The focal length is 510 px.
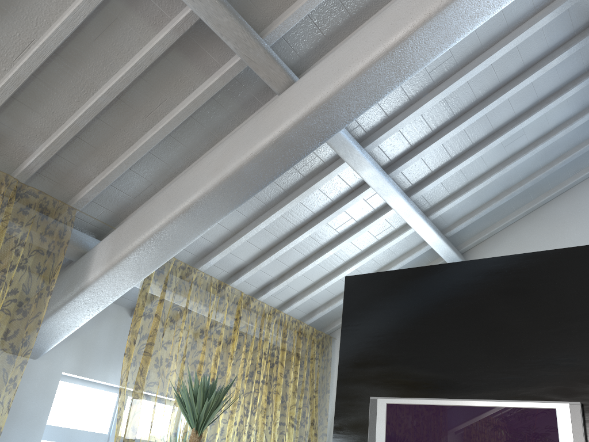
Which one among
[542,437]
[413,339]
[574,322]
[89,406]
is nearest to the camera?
[542,437]

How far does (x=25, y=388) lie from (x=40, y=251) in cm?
550

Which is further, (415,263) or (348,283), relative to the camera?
(415,263)

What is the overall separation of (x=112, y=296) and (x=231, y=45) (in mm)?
2015

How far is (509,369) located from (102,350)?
3.36 metres

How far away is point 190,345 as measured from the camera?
34.2 ft

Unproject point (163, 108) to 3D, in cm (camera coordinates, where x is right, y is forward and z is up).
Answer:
(-86, 337, 74)

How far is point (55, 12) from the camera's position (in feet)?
9.08

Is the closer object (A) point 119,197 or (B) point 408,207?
(A) point 119,197

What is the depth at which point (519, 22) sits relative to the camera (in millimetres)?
3603

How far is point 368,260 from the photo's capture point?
518 cm

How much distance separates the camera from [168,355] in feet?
33.2

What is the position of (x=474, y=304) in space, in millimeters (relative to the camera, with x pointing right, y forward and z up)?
(1248, 3541, -577)

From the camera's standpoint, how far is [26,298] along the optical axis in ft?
28.4

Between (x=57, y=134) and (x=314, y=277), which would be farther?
(x=314, y=277)

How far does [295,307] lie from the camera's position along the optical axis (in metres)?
5.48

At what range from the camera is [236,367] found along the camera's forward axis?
11116 mm

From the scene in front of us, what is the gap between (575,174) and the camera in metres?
5.13

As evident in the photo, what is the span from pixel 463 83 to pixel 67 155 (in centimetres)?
287

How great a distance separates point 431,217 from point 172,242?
2.60 metres

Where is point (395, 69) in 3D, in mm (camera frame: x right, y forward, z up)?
(576, 2910, 865)

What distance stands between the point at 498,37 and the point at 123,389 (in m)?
10.8

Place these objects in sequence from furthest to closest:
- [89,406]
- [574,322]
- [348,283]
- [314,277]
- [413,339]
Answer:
1. [314,277]
2. [89,406]
3. [348,283]
4. [413,339]
5. [574,322]
